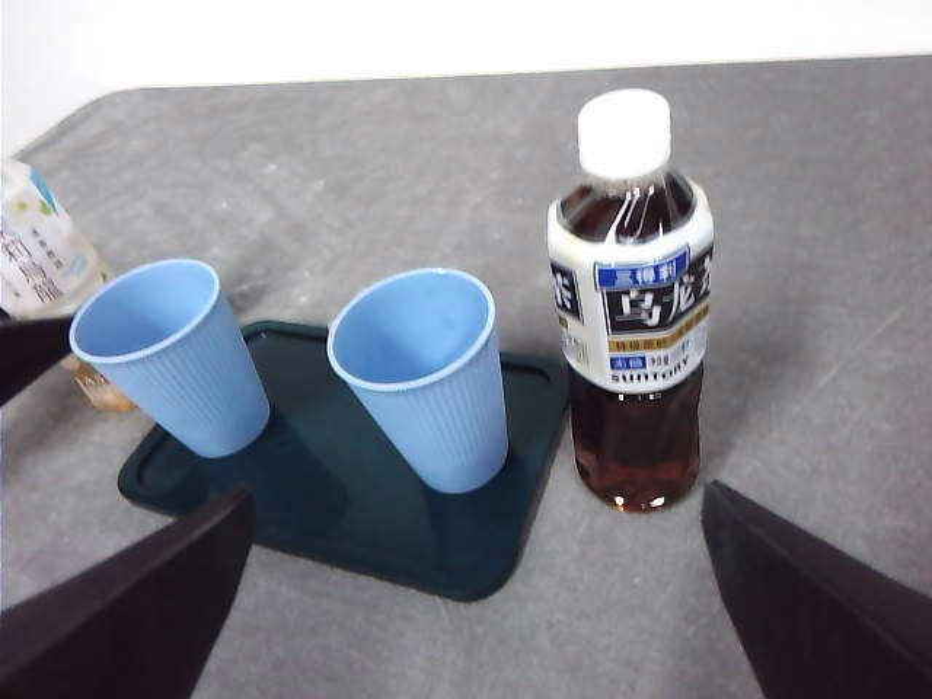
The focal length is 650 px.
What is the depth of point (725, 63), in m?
0.636
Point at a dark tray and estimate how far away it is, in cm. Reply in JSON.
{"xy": [341, 501], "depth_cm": 37.6}
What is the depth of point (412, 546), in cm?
34.7
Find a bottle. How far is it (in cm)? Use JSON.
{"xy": [629, 236], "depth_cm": 22.3}
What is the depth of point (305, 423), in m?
0.423
